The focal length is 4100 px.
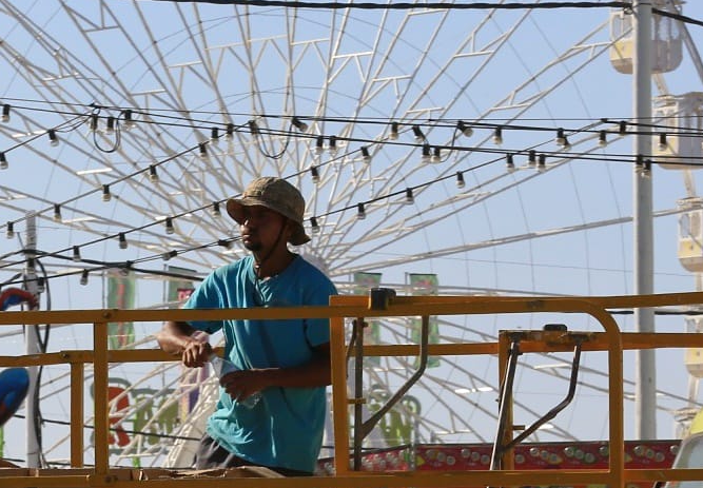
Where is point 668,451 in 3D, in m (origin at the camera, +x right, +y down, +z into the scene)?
(3.26, 2.14, 42.25)

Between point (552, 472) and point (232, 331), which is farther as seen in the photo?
point (232, 331)

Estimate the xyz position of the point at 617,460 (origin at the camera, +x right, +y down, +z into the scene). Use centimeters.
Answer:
(61, 50, 941)

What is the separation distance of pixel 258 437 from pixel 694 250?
54.8 meters

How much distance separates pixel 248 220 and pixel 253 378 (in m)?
0.85

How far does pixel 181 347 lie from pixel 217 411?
23.1 inches

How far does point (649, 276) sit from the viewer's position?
4366 centimetres

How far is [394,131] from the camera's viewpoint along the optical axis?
56.1 m

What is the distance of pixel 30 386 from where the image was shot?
5320 cm

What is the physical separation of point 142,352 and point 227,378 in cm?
27

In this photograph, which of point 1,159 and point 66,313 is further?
point 1,159

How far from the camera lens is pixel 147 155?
192 feet

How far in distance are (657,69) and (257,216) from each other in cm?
5189

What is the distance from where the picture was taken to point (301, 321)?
12350 mm

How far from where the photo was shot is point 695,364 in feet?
241

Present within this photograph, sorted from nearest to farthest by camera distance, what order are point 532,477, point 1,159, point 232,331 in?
point 532,477
point 232,331
point 1,159

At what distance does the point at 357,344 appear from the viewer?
10187 mm

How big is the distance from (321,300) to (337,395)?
9.81ft

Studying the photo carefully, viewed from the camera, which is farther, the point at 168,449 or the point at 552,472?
the point at 168,449

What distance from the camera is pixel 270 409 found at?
1235 cm

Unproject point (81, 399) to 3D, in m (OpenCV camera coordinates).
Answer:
(-0.83, 0.48, 12.64)

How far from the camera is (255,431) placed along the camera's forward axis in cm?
1244

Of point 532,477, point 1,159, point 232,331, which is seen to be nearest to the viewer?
point 532,477
